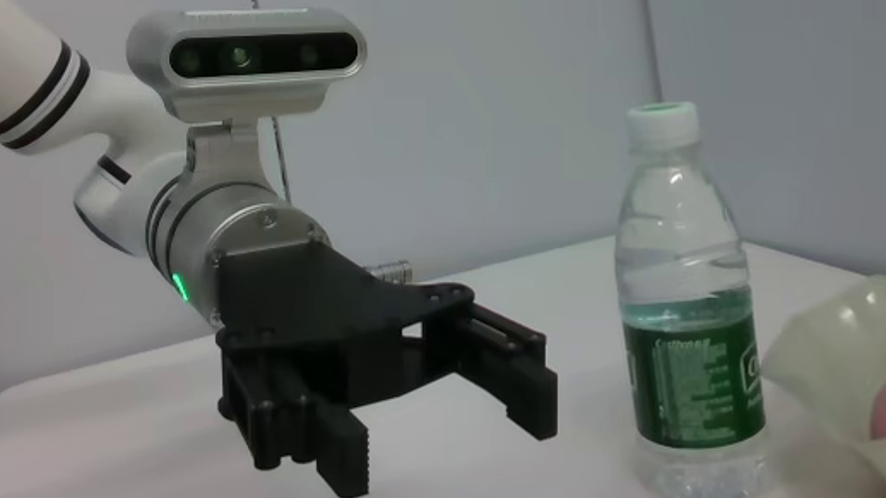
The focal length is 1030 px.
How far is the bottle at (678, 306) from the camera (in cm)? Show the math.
Physical size ≈ 5.9 cm
Edges: (619, 312), (751, 299)
Size in pixels = √((751 − 619)² + (312 − 299)²) = 133 px
Distance = focal length × physical size / size in pixels = 1030 × 5.9 / 133 = 45.7 cm
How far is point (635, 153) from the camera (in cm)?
46.9
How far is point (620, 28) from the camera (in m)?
0.959
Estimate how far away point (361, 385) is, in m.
0.342
